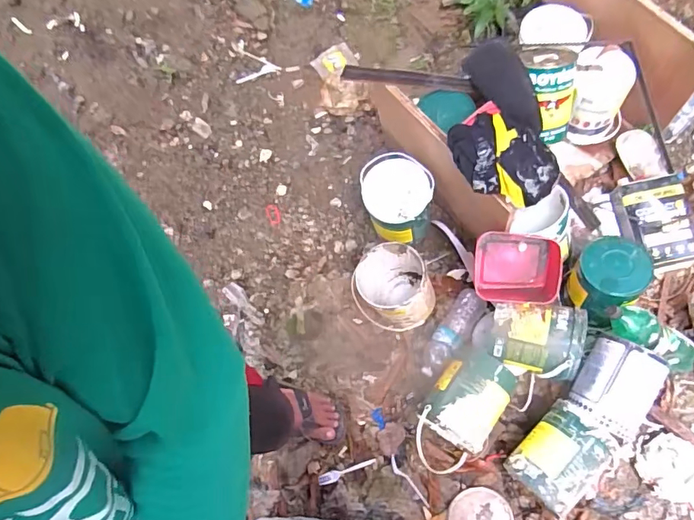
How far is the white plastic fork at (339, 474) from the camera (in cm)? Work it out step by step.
Opposite edges: (318, 482), (377, 461)
Real size ≈ 15.8 cm
Size in the image = √((377 - 318)² + (482 - 461)²) = 63 px
Focal length ≈ 490 px
Depth = focal length × real size / size in the image = 490 × 15.8 / 63 = 122.9 cm
